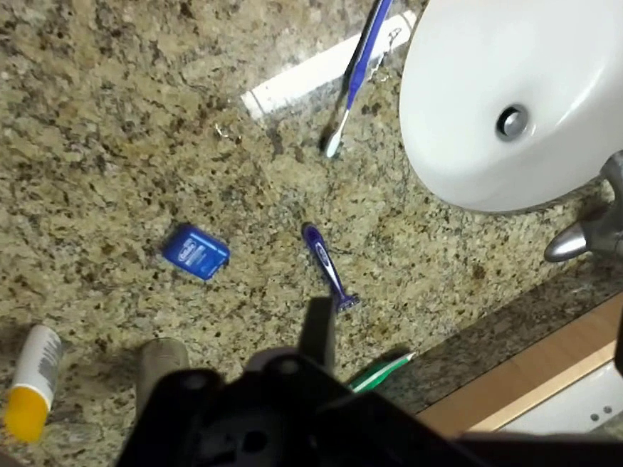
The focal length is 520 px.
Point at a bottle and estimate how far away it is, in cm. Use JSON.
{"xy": [38, 367], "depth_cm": 44.7}
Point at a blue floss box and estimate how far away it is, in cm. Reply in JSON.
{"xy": [196, 251], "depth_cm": 49.9}
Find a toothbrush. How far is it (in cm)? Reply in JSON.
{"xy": [359, 71], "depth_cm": 48.9}
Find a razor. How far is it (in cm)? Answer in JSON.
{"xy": [328, 264], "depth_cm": 57.2}
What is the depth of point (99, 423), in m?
0.573
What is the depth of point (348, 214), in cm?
56.5
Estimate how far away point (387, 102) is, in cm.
51.7
